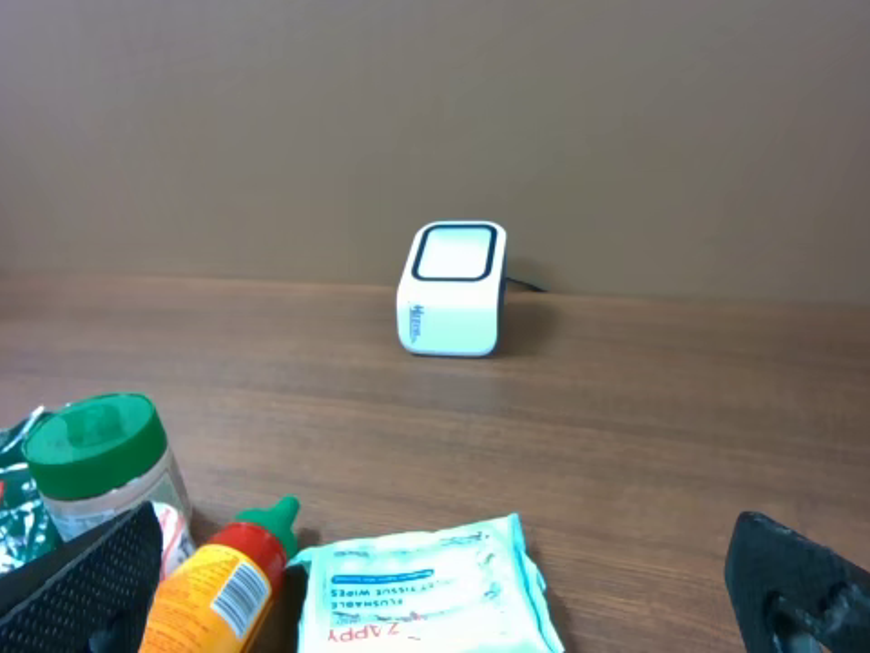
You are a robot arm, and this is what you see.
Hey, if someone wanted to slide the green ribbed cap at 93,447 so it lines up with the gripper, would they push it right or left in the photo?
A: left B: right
B

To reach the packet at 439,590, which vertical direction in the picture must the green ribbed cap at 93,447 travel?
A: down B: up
A

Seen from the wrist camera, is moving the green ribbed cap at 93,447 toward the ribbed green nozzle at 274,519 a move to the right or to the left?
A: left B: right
B

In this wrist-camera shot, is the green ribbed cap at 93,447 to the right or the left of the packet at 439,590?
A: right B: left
B

